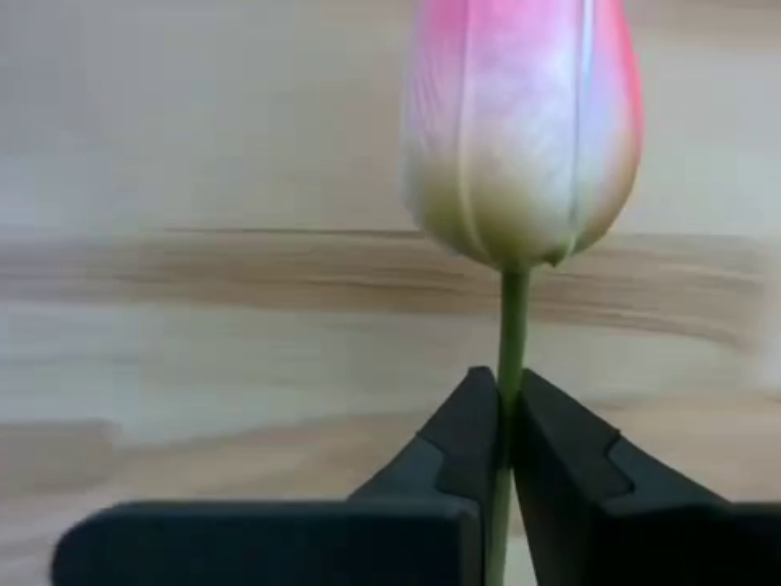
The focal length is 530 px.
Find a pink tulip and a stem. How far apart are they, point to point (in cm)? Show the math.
Pink tulip: at (521, 100), depth ≈ 7.5 cm
Stem: at (513, 277), depth ≈ 9.0 cm
Difference in the image plane ≈ 2.5 cm
Depth difference = 9.0 - 7.5 = 1.5 cm
Straight-line distance = √(difference in the image plane² + depth difference²) = √(2.5² + 1.5²) = 2.9 cm
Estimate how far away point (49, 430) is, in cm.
11.6
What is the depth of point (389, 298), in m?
0.121
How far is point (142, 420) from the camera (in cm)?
11.9
